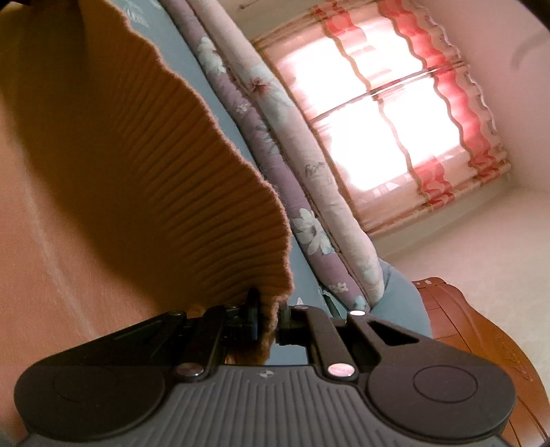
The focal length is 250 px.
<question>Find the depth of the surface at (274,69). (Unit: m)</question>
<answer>1.949</answer>
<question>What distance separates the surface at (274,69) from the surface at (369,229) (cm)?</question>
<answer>166.7</answer>
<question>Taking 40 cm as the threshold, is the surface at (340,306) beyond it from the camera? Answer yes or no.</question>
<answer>yes</answer>
